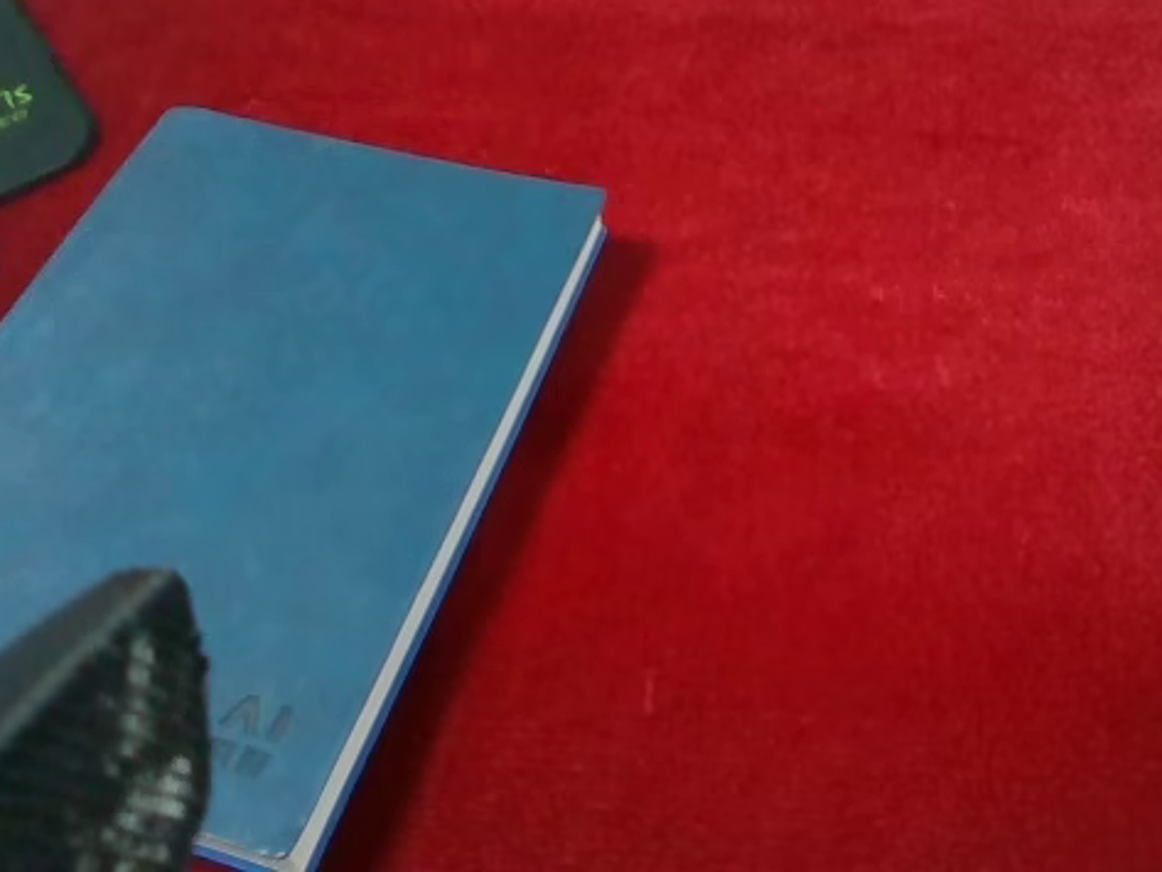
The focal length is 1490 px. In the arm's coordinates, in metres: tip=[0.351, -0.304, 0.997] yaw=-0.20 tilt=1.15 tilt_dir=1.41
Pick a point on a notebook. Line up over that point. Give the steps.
Notebook: at (261, 381)
Where the gripper would land: below the picture
Gap right in the picture ≈ -0.141 m
Gap up in the picture ≈ 0.210 m
Picture right, in the arm's axes = (cos(yaw), sin(yaw)) = (cos(-0.20), sin(-0.20)) = (0.980, -0.199)
Picture up, in the arm's axes = (-sin(yaw), cos(yaw)) = (0.199, 0.980)
Move = gap right * picture right + gap up * picture up = -0.141 * (0.980, -0.199) + 0.210 * (0.199, 0.980) = (-0.096, 0.234) m
New position = tip + move = (0.351, -0.304) + (-0.096, 0.234) = (0.255, -0.070) m
Length of the move = sqrt((-0.096)^2 + 0.234^2) = 0.253 m
Lined up to begin with (within 0.02 m)? 0.253 >= 0.02, so no
